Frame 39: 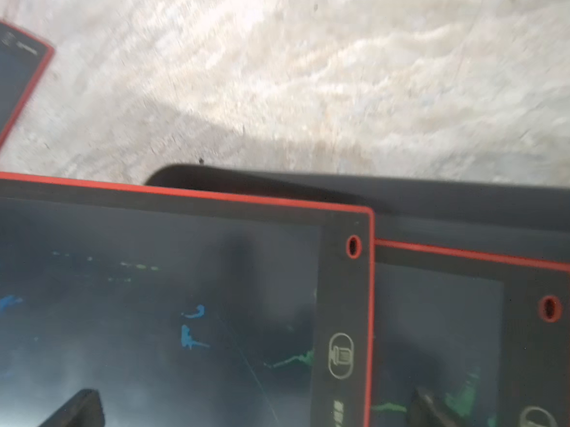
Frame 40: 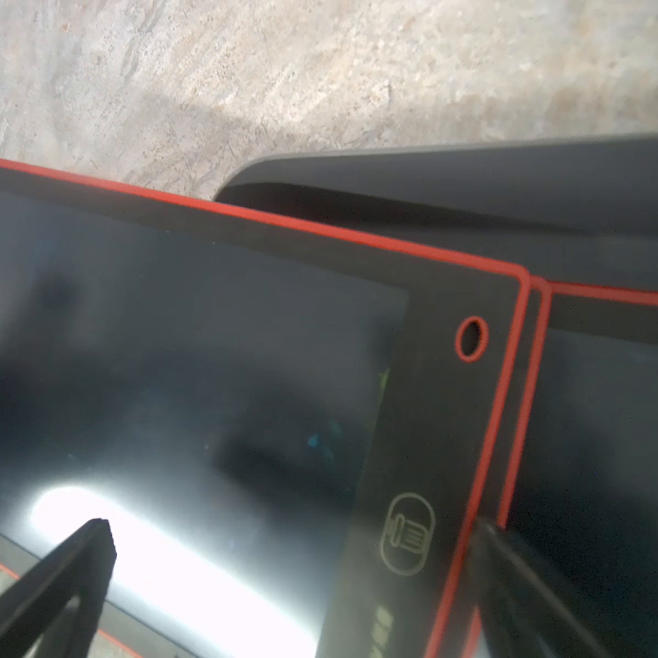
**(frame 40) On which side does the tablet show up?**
Left

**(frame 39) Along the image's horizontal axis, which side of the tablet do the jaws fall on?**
Right

